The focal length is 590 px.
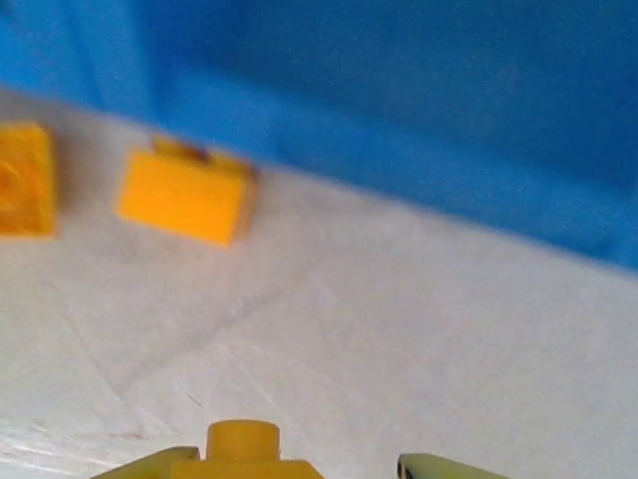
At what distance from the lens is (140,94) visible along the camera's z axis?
0.12m

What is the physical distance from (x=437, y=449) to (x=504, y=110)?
108mm

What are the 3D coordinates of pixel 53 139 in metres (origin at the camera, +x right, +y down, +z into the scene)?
(-0.083, -0.031, 0.182)

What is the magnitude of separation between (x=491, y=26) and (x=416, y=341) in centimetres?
9.6

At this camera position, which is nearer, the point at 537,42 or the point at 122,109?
the point at 122,109

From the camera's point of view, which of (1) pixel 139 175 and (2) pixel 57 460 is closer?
(1) pixel 139 175

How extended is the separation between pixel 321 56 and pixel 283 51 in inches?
0.43

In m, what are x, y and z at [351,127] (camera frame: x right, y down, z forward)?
(0.007, -0.023, 0.124)

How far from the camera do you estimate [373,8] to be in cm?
17.1

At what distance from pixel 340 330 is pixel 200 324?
4.5 cm

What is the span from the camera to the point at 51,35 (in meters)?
0.11

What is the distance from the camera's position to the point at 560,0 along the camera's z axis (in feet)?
0.56

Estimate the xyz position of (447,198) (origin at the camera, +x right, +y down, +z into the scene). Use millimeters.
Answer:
(28, -9, 129)

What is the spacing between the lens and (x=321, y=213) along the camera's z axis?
0.601ft

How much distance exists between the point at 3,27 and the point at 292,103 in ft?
0.21

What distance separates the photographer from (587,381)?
0.615 ft

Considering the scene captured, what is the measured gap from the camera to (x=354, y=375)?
0.620 ft

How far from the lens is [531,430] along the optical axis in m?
0.19

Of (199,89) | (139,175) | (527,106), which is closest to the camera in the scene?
(199,89)

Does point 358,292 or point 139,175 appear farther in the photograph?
point 358,292

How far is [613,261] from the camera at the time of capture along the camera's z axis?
130 mm

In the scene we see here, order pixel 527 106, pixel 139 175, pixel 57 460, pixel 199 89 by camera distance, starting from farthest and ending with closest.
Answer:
pixel 57 460 → pixel 527 106 → pixel 139 175 → pixel 199 89

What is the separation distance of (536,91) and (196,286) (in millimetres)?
118
